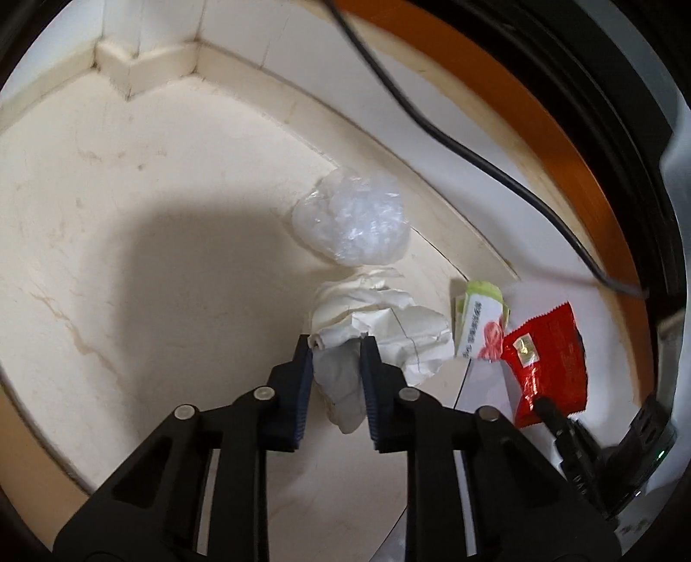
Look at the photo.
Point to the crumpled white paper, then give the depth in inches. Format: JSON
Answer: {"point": [402, 329], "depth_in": 4.7}
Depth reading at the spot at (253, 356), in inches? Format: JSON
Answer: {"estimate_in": 4.9}
